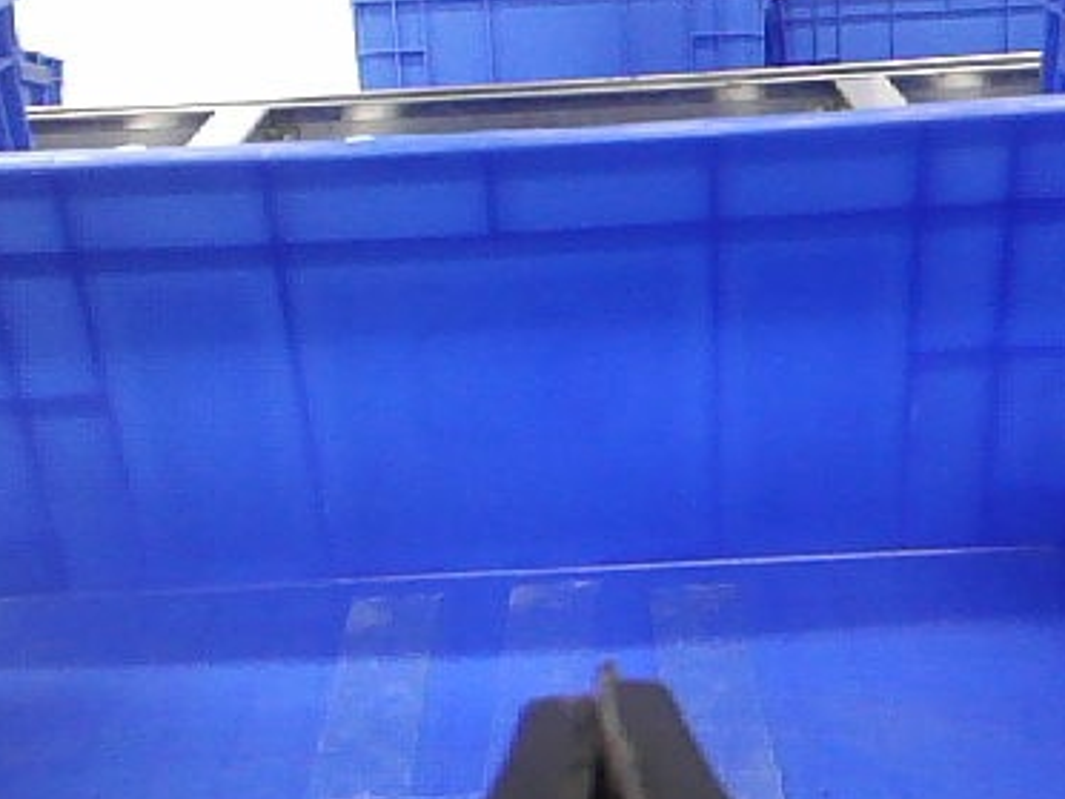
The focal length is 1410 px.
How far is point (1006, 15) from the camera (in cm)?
184.0
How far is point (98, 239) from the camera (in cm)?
44.8
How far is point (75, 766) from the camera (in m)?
0.43
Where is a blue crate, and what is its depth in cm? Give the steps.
Location: (611, 15)
Opposite edges: (356, 31), (761, 8)
Span in pixels = √((761 - 356)² + (31 - 8)²) = 406 px
Real span ≈ 42.8 cm
Distance from the camera = focal length · real span / span in pixels = 1410 · 42.8 / 406 = 148.6 cm
